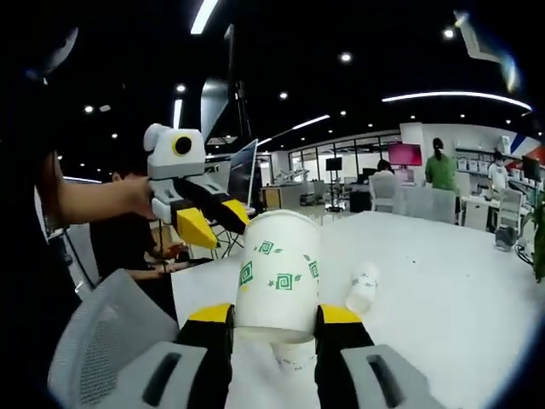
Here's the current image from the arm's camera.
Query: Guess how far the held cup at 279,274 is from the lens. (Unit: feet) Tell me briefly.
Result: Its depth is about 0.3 ft.
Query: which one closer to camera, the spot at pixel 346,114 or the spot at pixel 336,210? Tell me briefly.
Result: The spot at pixel 346,114 is nearer the lens.
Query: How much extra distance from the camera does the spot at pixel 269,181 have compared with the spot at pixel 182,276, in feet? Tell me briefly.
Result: Looks like 17.1 ft.
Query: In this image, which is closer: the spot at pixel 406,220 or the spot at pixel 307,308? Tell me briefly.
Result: the spot at pixel 307,308
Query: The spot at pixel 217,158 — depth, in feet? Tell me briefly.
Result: The depth is 18.9 ft.
